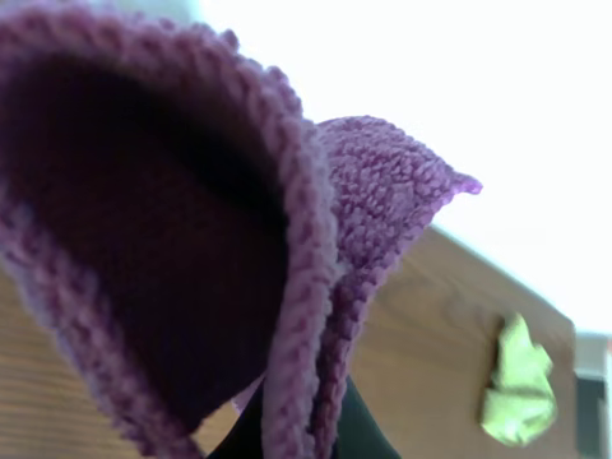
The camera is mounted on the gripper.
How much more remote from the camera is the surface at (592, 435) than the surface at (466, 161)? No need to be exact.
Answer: 23 inches.
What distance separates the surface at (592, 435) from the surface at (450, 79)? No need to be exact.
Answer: 43 inches.
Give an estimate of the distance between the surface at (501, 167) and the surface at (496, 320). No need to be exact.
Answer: 12 inches.
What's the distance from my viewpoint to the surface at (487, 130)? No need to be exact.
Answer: 15 inches.
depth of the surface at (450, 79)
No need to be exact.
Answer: 13 inches.
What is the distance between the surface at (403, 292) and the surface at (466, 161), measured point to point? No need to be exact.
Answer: 6 inches.
